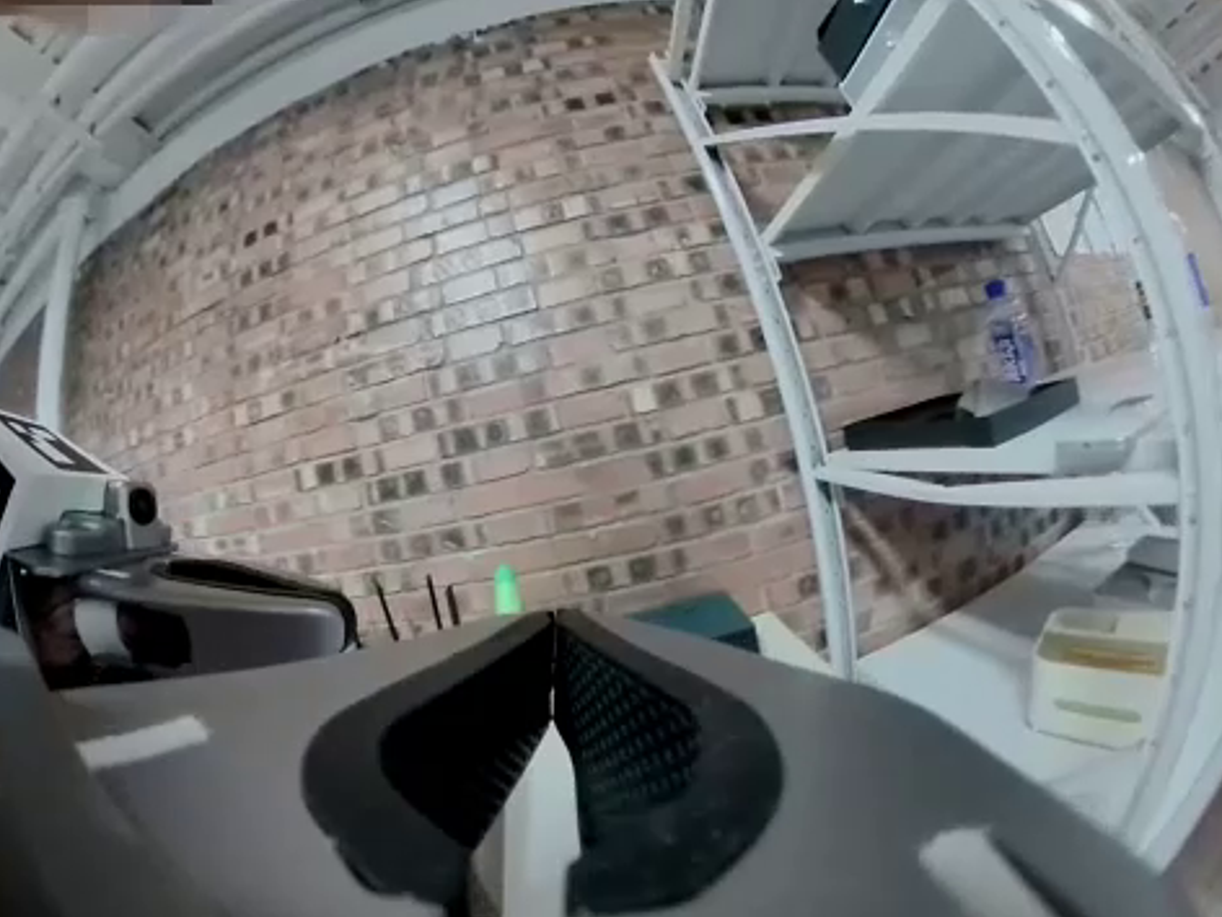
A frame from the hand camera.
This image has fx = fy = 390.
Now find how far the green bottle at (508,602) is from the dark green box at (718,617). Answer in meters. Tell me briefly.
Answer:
I'd say 0.324 m.
